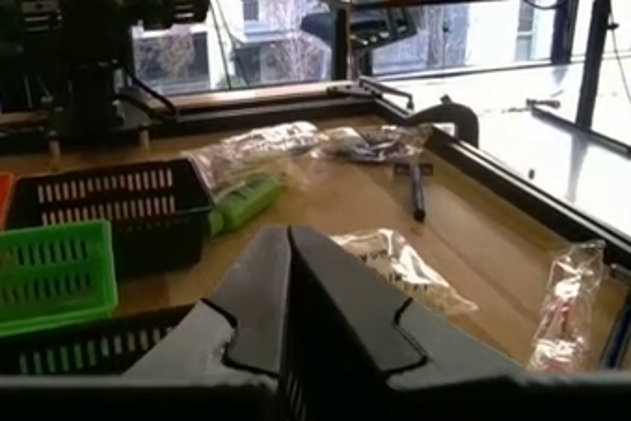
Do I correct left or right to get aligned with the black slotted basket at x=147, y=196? I'd say left.
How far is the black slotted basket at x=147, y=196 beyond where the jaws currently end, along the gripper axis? 15.2 in from the fingertips.
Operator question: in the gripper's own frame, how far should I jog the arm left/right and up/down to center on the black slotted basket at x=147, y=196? Shift 3.6 in to the left and 7.0 in down.
